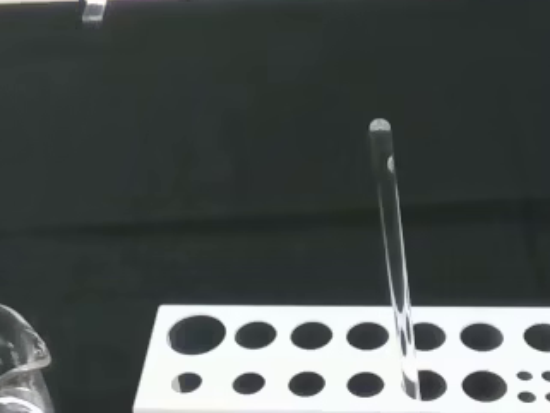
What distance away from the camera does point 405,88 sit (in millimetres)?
854

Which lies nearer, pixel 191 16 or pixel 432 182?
pixel 432 182

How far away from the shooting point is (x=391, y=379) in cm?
49.9

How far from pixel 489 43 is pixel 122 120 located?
31.5 centimetres

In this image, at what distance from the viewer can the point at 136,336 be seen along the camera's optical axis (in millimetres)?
660

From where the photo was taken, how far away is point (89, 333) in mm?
666

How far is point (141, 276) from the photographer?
0.703 m

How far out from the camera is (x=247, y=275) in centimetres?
69.6

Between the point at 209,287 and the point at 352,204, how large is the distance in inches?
4.88

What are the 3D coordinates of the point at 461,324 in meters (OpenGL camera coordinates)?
(0.095, -0.060, -0.523)

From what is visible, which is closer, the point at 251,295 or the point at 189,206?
the point at 251,295

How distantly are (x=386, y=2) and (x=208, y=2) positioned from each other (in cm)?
16.5

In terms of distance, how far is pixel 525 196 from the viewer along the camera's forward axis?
0.734 metres

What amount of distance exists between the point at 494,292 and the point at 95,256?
27.1 centimetres

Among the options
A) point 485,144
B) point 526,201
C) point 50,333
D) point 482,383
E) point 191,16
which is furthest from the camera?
point 191,16

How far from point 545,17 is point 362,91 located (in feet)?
0.630

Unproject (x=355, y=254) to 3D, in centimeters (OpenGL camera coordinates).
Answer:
(5.4, -3.2, -70.1)

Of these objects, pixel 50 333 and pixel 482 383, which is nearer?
pixel 482 383

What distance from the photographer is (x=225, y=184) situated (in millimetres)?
773

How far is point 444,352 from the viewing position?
1.670ft

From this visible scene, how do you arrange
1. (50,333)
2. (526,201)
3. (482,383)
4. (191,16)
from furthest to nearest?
(191,16), (526,201), (50,333), (482,383)

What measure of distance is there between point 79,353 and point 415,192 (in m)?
0.262

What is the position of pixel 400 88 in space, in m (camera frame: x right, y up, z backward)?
(0.102, 0.096, -0.854)
